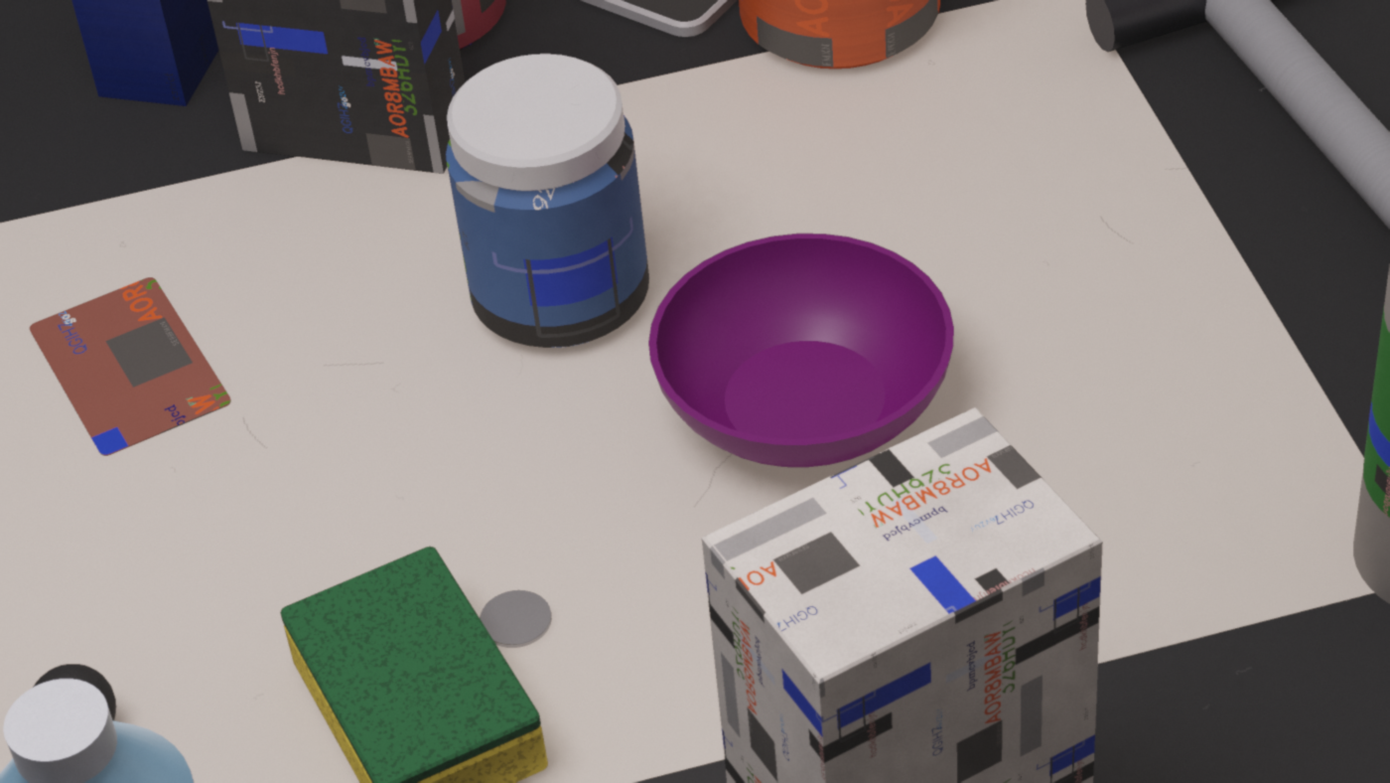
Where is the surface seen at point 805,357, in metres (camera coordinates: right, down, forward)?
(0.042, -0.013, 1.103)

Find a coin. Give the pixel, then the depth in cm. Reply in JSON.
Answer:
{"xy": [516, 618], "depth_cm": 102.3}

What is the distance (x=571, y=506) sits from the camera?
1062mm

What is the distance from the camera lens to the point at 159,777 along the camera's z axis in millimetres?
852

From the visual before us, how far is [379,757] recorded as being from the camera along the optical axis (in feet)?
3.113

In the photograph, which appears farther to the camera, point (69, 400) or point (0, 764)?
point (69, 400)

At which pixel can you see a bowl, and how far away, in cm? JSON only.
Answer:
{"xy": [801, 348], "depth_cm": 110.7}

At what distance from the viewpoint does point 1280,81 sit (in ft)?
3.858

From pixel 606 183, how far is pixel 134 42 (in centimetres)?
26.6

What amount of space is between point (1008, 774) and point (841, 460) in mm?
205

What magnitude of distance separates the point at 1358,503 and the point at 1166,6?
0.290 meters

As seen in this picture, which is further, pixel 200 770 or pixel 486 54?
pixel 486 54

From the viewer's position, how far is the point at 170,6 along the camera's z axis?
121.6 centimetres

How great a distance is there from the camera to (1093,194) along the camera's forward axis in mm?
1163

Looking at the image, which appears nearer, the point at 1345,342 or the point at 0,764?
the point at 0,764

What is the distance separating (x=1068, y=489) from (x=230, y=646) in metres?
0.306

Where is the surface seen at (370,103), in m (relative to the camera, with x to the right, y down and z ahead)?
(-0.132, -0.117, 1.182)

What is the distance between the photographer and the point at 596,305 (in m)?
1.104

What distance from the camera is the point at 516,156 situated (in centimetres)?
105.5
